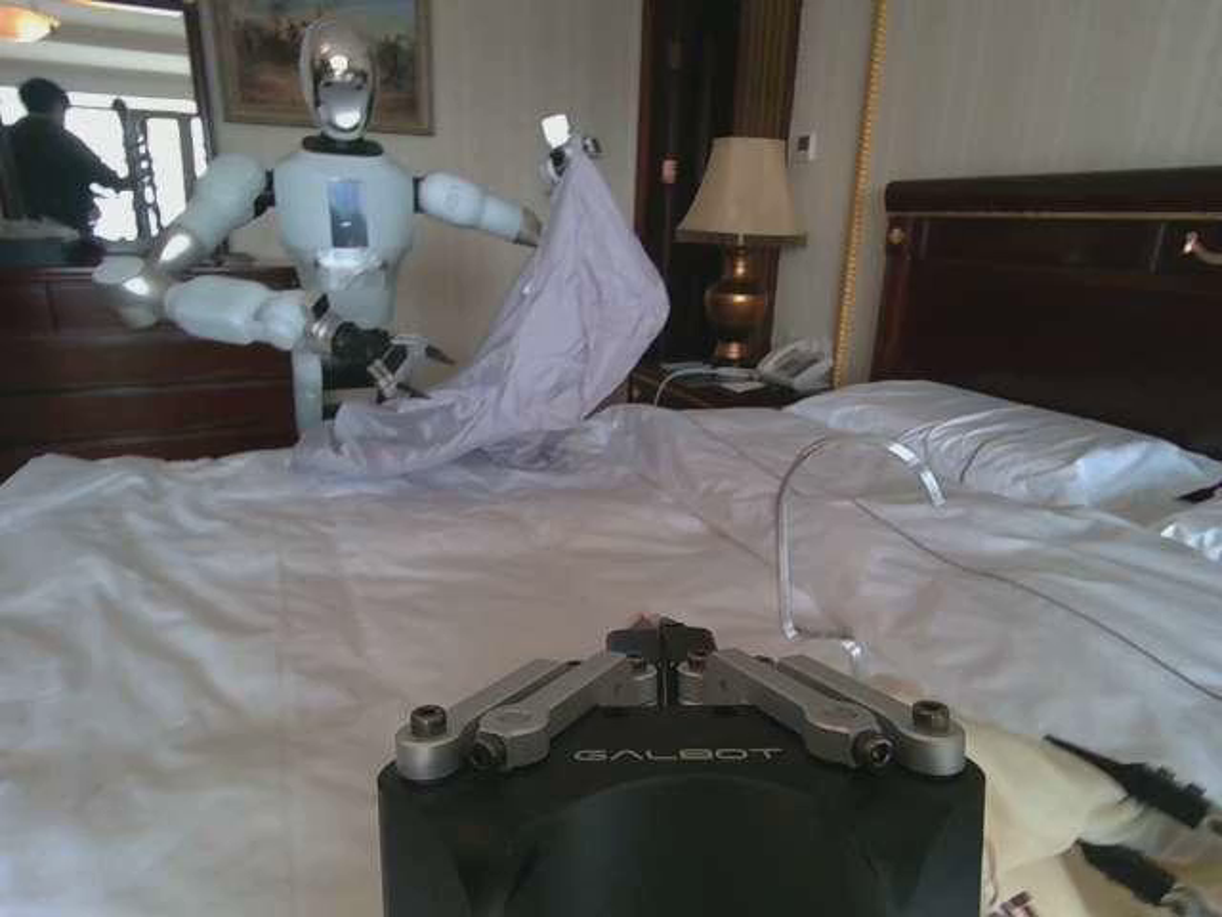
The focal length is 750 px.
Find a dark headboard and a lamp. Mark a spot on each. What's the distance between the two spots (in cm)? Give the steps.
Dark headboard: pixel (1051, 291), depth ≈ 174.1 cm
Lamp: pixel (739, 211), depth ≈ 235.4 cm
Offset in the image plane ≈ 73.8 cm
Depth offset = 235.4 − 174.1 = 61.3 cm
Distance = √(offset in the image plane² + depth offset²) = √(73.8² + 61.3²) = 95.9 cm
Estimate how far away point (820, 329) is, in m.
2.544
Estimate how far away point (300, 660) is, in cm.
79.5
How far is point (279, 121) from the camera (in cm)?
295.9
